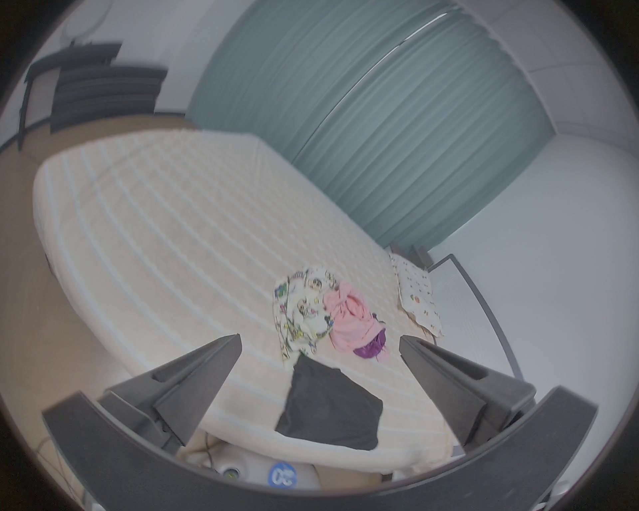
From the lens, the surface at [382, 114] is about 1.190 m away.
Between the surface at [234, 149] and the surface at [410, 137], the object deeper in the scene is the surface at [410, 137].
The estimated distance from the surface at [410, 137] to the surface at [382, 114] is 0.322 m.
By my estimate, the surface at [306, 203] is 1.017 m from the camera.
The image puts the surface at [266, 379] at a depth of 0.323 m.
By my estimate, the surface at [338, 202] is 1.708 m from the camera.
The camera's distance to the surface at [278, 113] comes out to 1.353 m.
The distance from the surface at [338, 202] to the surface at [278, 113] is 1.087 m.
